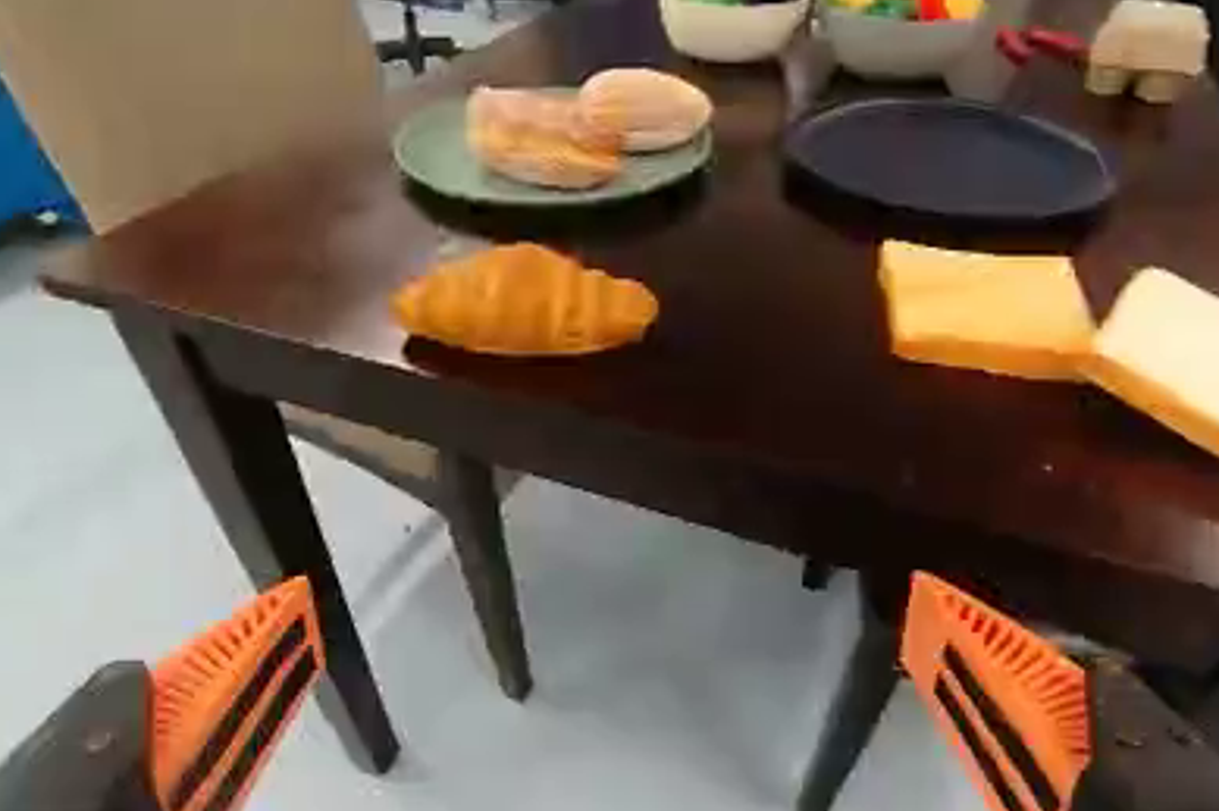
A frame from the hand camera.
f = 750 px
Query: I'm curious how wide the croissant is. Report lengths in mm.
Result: The croissant measures 61 millimeters across.
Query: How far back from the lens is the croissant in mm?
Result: The croissant is at a depth of 384 millimeters.
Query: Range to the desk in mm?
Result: The depth at the desk is 365 millimeters.
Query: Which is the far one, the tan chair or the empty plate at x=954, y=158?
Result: Between the tan chair and the empty plate at x=954, y=158, the object deeper in the scene is the tan chair.
